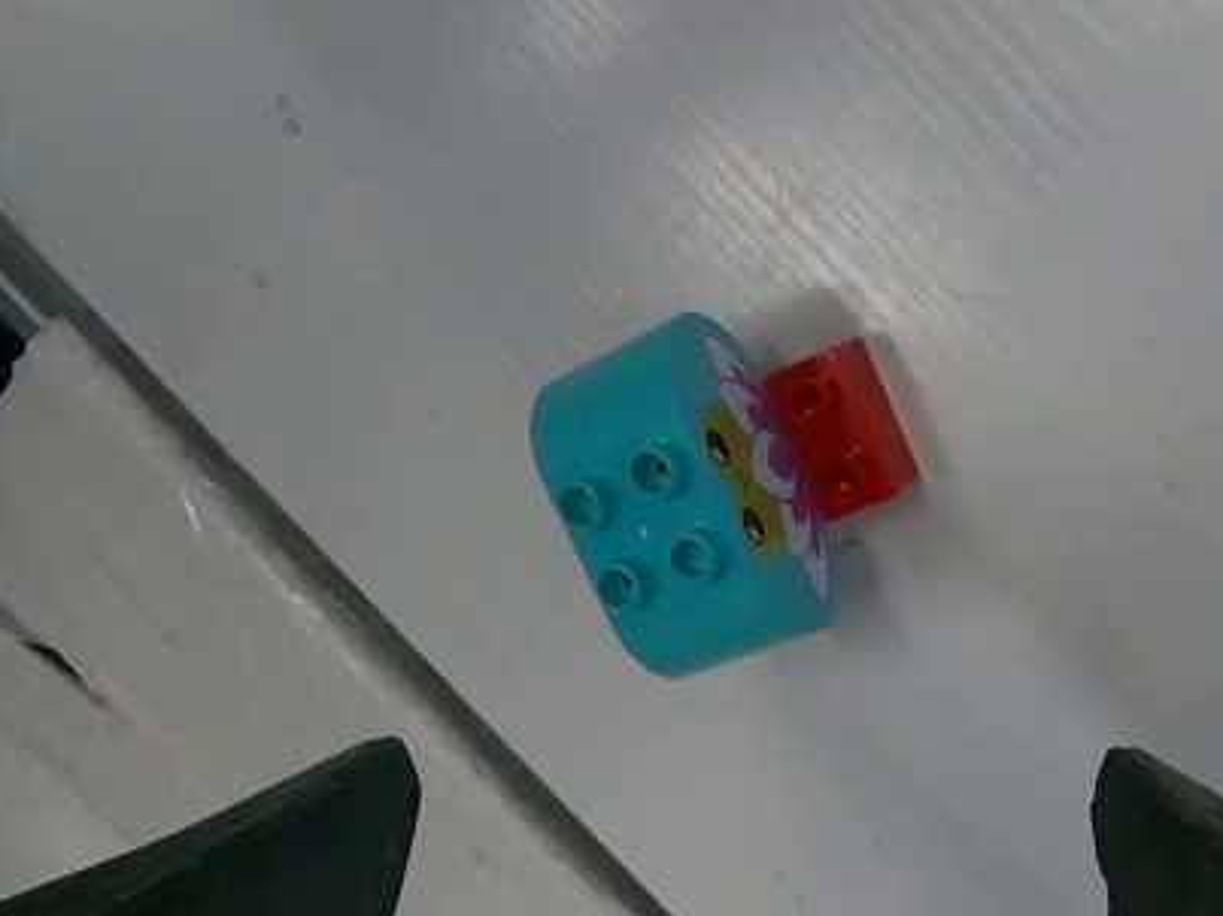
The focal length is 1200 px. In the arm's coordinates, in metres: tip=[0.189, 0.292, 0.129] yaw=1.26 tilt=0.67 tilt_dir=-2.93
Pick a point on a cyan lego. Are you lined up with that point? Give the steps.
Cyan lego: at (684, 498)
Where the gripper would land if lowered straight down: (971, 555)
Error right in the picture ≈ -0.037 m
Error up in the picture ≈ 0.021 m
Picture right, in the arm's axes = (cos(yaw), sin(yaw)) = (cos(1.26), sin(1.26)) = (0.306, 0.952)
Picture up, in the arm's axes = (-sin(yaw), cos(yaw)) = (-0.952, 0.306)
Move = error right × picture right + error up × picture up = -0.037 × (0.306, 0.952) + 0.021 × (-0.952, 0.306) = (-0.031, -0.029) m
Goal = tip + move = (0.189, 0.292) + (-0.031, -0.029) = (0.158, 0.263) m
Length of the move = √((-0.031)² + (-0.029)²) = 0.042 m
Lined up (within 0.02 m)? 0.042 ≥ 0.02, so no
